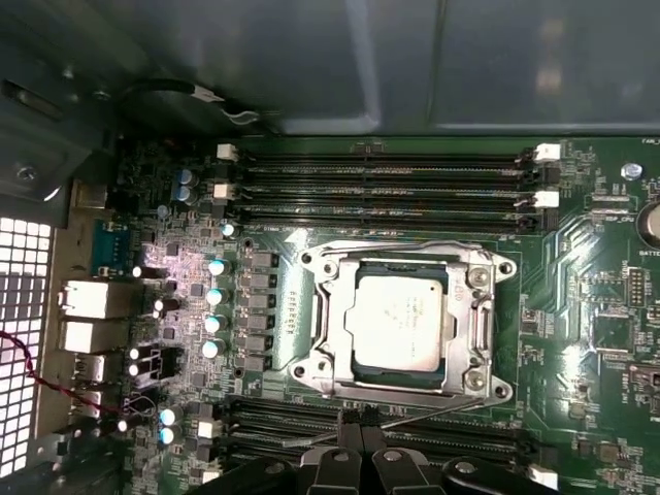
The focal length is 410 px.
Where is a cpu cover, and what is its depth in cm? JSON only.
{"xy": [468, 310], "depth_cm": 18.3}
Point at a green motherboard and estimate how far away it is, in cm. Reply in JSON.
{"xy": [579, 310], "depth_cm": 18.1}
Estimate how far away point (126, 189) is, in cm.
22.4
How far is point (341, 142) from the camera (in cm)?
20.6
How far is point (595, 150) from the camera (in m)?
0.185
